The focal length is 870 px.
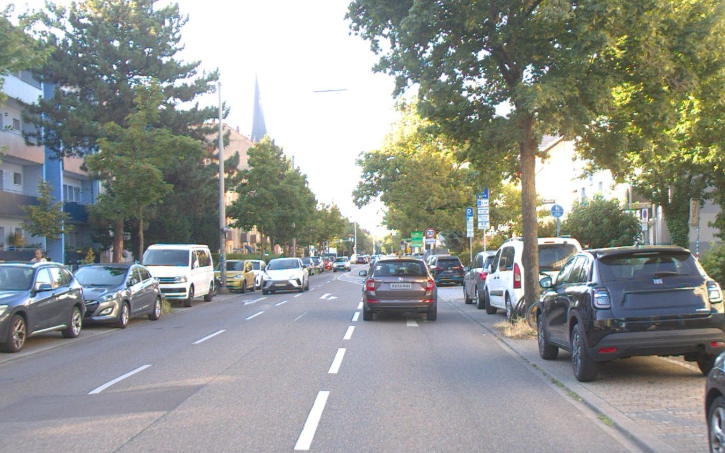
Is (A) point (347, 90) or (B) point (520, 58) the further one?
(A) point (347, 90)

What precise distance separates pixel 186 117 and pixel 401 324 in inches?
1001

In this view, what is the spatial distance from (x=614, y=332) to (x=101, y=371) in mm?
7128

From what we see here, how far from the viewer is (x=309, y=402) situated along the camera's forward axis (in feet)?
29.3

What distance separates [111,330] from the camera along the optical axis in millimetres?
20168

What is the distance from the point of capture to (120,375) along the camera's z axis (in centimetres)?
1177

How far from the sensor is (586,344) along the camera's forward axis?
1003cm

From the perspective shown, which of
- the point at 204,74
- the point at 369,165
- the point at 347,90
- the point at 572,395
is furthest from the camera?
the point at 369,165

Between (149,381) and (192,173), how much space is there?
99.0 feet

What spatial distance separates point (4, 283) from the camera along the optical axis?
17.7m

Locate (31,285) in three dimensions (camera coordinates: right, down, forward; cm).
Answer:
(-628, 108, 1677)

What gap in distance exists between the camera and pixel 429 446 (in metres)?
6.95

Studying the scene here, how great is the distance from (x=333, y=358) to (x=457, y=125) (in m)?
7.04

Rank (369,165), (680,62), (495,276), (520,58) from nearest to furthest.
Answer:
(520,58), (680,62), (495,276), (369,165)

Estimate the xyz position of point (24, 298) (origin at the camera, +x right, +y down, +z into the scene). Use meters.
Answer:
(-6.13, 1.25, 16.03)

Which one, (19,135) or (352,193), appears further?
(352,193)

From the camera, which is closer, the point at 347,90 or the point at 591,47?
the point at 591,47

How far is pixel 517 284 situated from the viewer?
734 inches

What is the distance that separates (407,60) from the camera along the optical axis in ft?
56.0

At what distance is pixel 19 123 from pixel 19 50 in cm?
3599

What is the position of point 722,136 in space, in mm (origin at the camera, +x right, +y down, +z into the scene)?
(13114, -3129, 31140)

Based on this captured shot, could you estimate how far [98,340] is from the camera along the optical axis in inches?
708

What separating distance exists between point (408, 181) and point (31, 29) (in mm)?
39544
